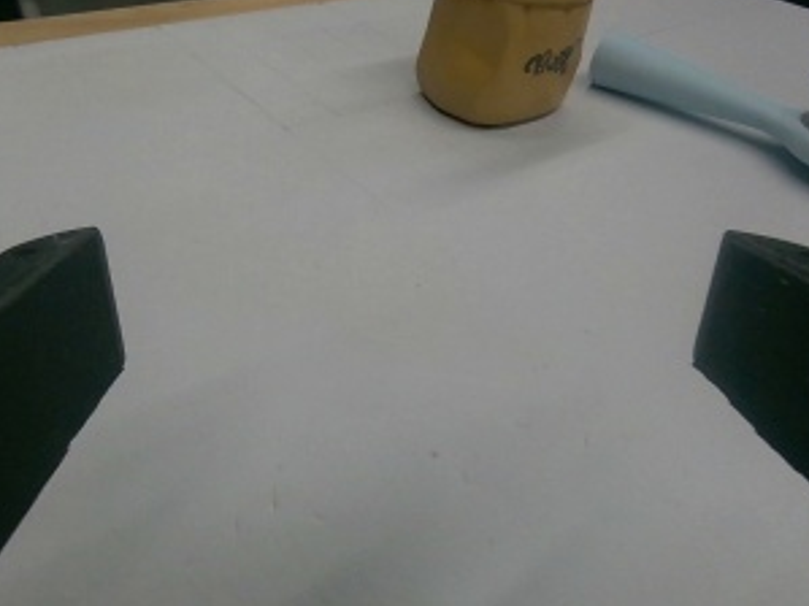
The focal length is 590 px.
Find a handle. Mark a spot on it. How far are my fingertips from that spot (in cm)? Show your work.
Where the fingertips would meet: at (406, 262), depth ≈ 10.8 cm
Handle: at (634, 68), depth ≈ 32.5 cm
Forward = object depth - fingertip depth = 32.5 - 10.8 = 21.7 cm
Right of the fingertips ≈ 13.7 cm
Down from the fingertips ≈ -11.7 cm
Straight-line distance = sqrt(forward^2 + right^2 + down^2) = sqrt(21.7^2 + 13.7^2 + (-11.7)^2) = 28.2 cm
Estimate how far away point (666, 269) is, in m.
0.22
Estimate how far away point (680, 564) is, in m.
0.14
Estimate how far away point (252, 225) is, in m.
0.22
